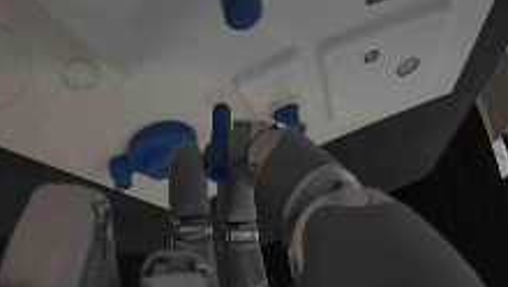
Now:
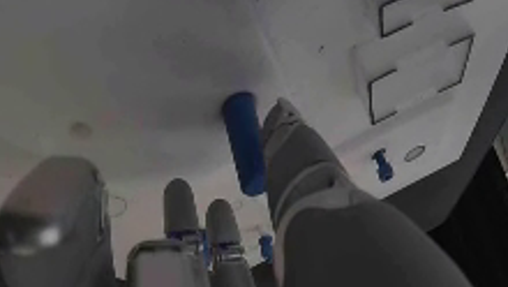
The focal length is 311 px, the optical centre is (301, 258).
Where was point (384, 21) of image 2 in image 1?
out of view
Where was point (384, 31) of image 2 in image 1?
out of view
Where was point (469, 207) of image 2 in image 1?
[453, 170]
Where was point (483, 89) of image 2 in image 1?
[481, 8]
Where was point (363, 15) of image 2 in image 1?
out of view
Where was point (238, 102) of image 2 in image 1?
out of view
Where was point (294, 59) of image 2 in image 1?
out of view
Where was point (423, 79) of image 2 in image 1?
out of view
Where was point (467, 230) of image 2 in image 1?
[449, 192]
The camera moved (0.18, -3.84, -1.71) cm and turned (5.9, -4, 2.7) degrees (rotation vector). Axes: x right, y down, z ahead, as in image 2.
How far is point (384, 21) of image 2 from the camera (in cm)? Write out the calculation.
In image 1: out of view, so can't triangulate
Estimated depth ≈ 12.5 cm
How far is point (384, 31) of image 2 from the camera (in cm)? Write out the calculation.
In image 1: out of view, so can't triangulate
Estimated depth ≈ 13.0 cm
